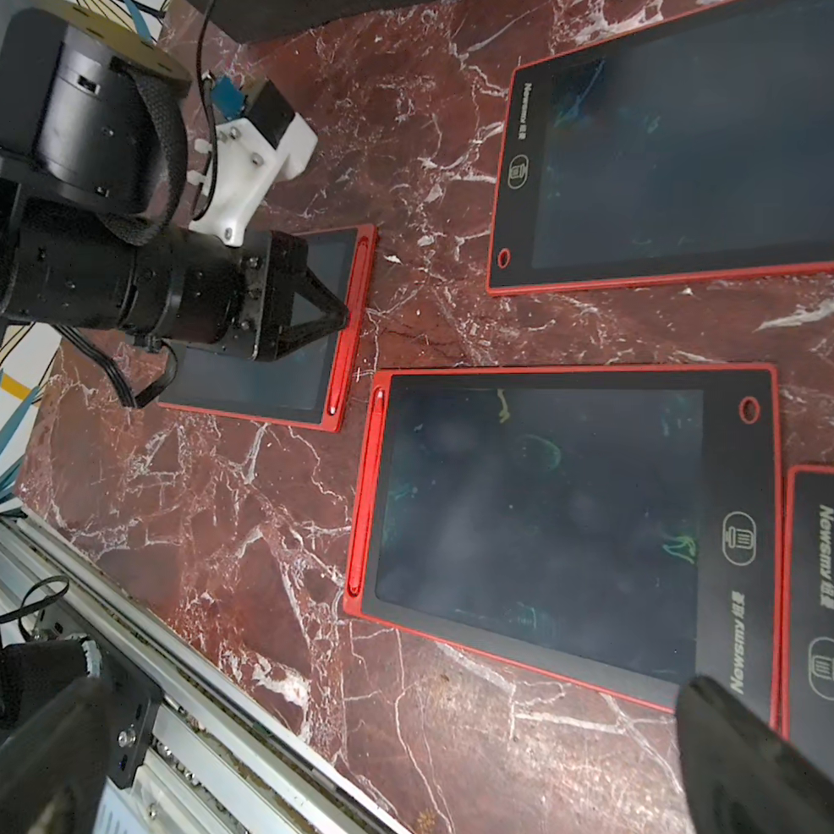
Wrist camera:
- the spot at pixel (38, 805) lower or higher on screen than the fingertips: lower
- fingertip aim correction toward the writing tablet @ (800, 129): 0.19 metres right, 0.07 metres up
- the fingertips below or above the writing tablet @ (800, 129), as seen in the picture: below
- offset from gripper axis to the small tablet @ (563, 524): 0.09 metres right, 0.10 metres down
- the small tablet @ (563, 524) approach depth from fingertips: 0.17 metres
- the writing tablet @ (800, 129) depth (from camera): 0.26 metres
